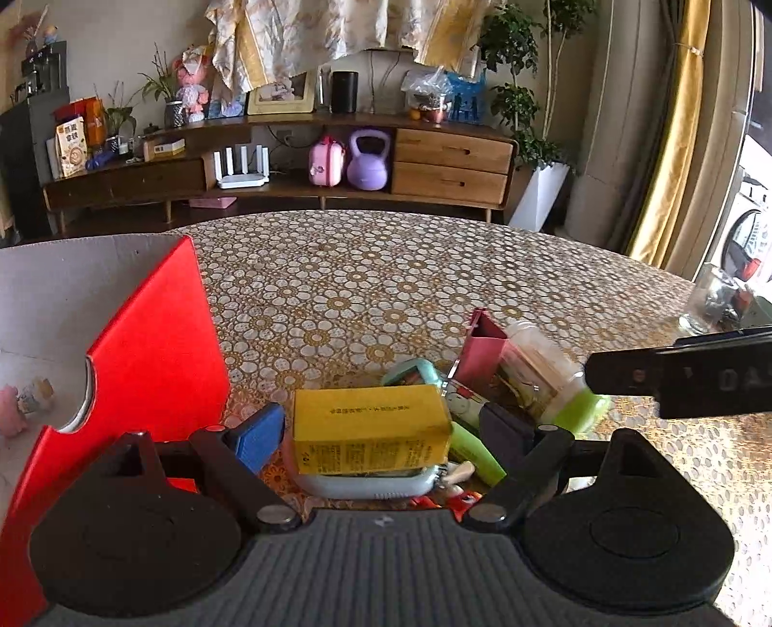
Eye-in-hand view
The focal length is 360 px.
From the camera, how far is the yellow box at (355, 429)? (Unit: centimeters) It's about 15.1 centimeters away.
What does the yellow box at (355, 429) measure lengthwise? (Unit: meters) Roughly 0.070 meters.
